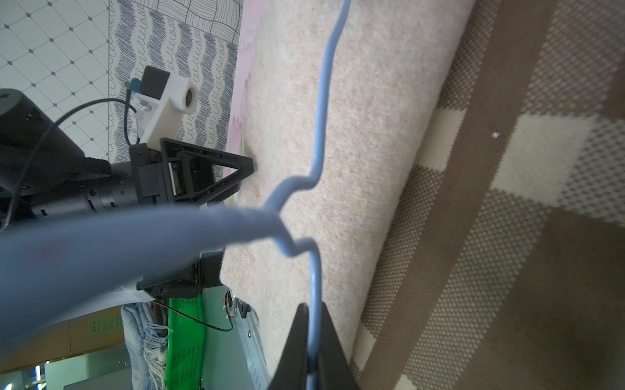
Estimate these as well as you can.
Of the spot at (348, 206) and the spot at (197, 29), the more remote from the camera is the spot at (197, 29).
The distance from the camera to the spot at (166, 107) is 23.0 cm.
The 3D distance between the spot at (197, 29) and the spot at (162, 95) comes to 43.8 cm.
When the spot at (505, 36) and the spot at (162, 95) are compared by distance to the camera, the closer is the spot at (505, 36).
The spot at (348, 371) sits 6.1 cm from the camera.
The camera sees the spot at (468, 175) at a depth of 10.9 cm.
